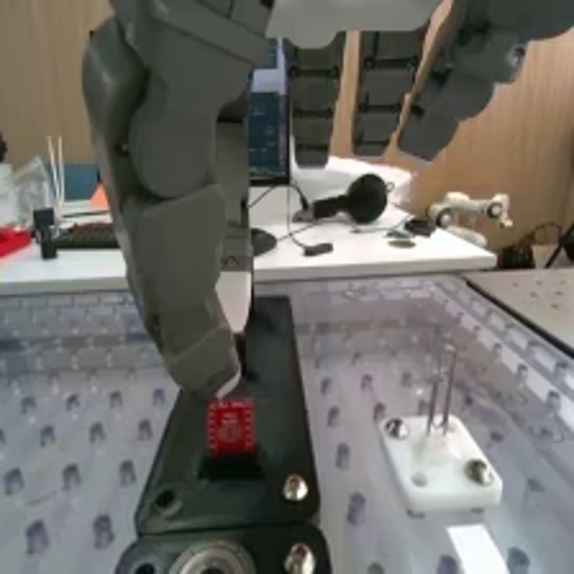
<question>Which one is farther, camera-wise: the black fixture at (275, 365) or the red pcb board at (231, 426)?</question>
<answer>the black fixture</answer>
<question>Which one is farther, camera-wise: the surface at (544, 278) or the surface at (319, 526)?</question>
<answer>the surface at (544, 278)</answer>
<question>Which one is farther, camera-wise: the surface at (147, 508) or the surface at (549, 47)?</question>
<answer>the surface at (549, 47)</answer>
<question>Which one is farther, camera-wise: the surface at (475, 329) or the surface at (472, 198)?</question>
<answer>the surface at (472, 198)</answer>
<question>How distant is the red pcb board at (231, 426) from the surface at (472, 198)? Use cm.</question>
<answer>about 289.4cm</answer>
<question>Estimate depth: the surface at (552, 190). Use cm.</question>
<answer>about 272.0cm</answer>
